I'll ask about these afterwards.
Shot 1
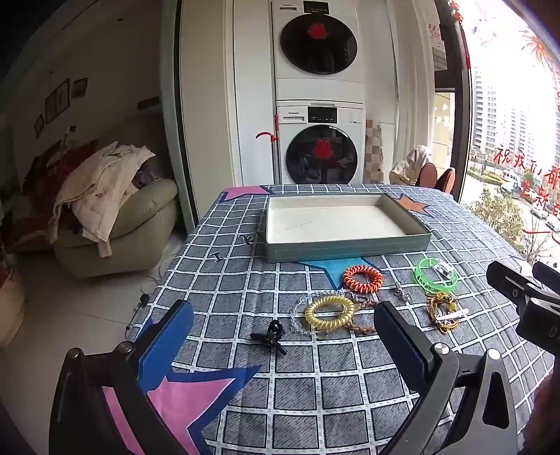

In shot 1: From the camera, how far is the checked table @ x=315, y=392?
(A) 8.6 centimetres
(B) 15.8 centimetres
B
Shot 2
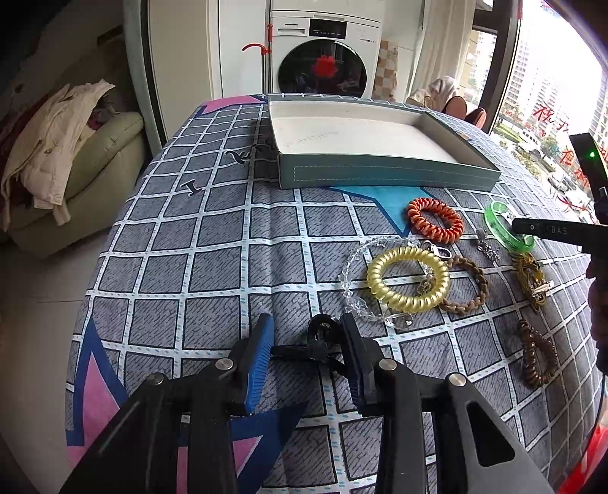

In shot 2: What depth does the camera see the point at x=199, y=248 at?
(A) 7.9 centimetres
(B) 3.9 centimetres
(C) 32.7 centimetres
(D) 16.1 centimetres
D
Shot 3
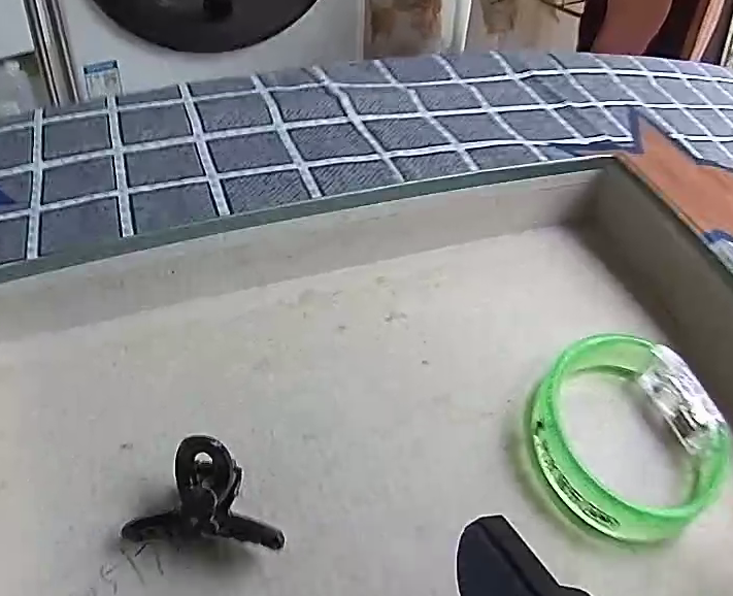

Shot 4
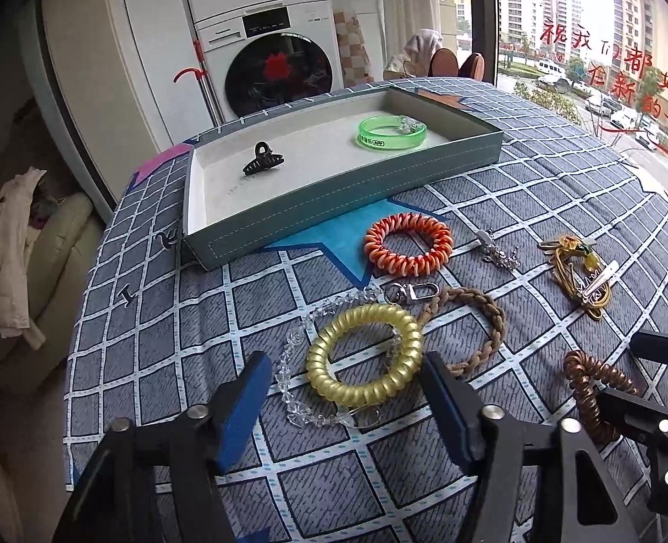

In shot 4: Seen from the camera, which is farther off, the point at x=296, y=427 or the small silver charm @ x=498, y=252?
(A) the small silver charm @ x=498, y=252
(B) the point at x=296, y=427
A
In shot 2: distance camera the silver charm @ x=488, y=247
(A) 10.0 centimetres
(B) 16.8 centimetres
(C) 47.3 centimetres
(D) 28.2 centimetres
B
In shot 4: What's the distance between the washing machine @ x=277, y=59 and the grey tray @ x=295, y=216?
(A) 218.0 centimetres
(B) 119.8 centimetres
B
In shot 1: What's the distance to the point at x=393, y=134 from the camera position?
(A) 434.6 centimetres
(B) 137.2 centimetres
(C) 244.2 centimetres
B
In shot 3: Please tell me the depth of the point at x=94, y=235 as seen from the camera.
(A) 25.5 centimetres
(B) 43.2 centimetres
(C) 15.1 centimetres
A
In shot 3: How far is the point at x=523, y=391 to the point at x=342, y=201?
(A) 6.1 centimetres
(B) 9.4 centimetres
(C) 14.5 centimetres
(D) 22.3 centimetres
B
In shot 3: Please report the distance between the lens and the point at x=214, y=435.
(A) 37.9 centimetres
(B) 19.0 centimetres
B
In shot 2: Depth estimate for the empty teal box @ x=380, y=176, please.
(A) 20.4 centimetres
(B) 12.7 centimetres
A
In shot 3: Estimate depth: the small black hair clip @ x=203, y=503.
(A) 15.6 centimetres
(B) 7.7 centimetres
A
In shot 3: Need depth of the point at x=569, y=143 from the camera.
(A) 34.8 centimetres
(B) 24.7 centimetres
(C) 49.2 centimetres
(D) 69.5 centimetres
A
